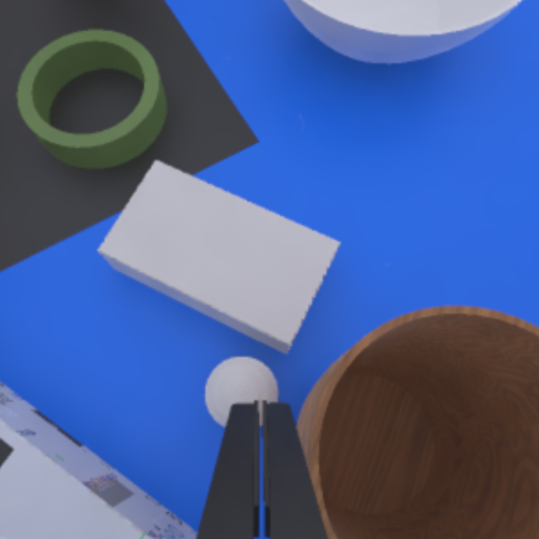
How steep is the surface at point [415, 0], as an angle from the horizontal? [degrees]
0
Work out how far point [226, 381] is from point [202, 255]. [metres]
0.072
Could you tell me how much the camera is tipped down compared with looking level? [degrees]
70
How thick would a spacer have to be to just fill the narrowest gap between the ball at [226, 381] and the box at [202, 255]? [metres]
0.013
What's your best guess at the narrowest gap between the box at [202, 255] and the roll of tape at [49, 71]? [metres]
0.034
